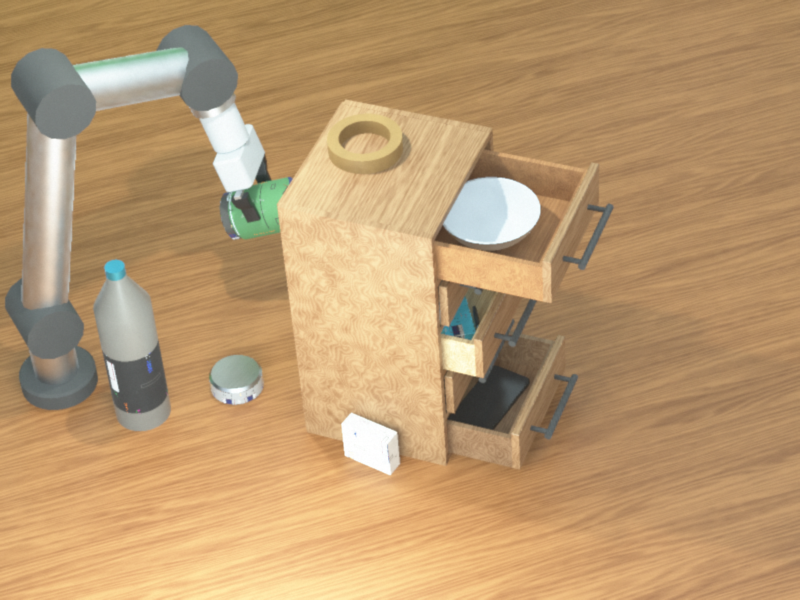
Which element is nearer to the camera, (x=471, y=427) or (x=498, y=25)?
(x=471, y=427)

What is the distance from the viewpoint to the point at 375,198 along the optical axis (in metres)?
3.093

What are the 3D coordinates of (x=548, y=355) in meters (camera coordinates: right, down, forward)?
(0.230, 0.086, 3.376)

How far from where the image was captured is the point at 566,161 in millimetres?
3852

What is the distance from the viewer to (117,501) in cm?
332.7

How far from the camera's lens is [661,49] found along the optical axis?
4.072 meters

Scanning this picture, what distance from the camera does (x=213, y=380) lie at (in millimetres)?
3455

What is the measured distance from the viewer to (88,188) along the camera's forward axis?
3.876 metres

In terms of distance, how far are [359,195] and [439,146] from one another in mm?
154

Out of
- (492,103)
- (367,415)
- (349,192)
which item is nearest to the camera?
(349,192)

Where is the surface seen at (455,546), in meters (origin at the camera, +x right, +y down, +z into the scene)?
(0.082, 0.364, 3.222)

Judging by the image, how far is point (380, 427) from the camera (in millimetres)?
3307

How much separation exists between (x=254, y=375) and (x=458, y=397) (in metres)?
0.366

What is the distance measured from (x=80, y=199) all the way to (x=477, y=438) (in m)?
0.962

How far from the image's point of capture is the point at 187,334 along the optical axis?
11.767ft

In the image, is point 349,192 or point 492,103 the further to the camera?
point 492,103

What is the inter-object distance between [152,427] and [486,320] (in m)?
0.599

